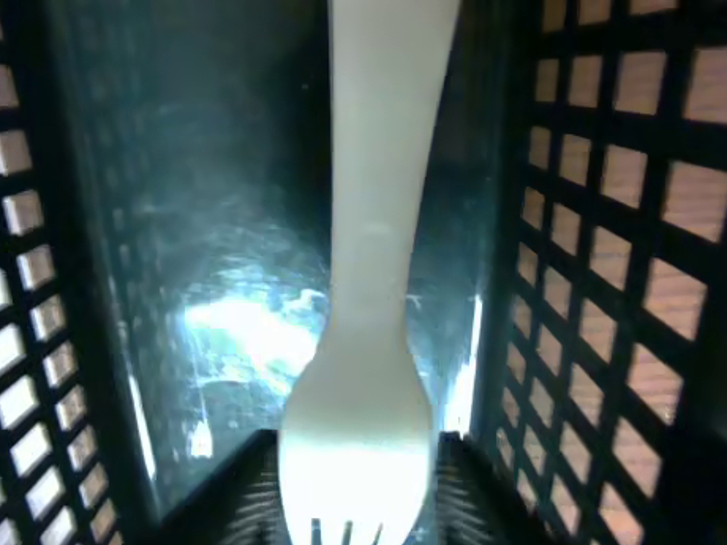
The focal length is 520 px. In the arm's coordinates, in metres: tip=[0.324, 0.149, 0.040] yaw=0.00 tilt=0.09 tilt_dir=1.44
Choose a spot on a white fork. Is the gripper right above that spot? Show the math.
White fork: at (356, 443)
Going straight down, the gripper lands at: (356, 470)
Error right in the picture ≈ 0.000 m
Error up in the picture ≈ 0.009 m
Picture right, in the arm's axes = (cos(yaw), sin(yaw)) = (cos(0.00), sin(0.00)) = (1.000, 0.000)
Picture up, in the arm's axes = (-sin(yaw), cos(yaw)) = (0.000, 1.000)
Move = error right * picture right + error up * picture up = 0.000 * (1.000, 0.000) + 0.009 * (0.000, 1.000) = (0.000, 0.009) m
Target = tip + move = (0.324, 0.149) + (0.000, 0.009) = (0.324, 0.158) m
Distance to move = sqrt(0.000^2 + 0.009^2) = 0.009 m
Lined up (within 0.02 m)? 0.009 < 0.02, so yes
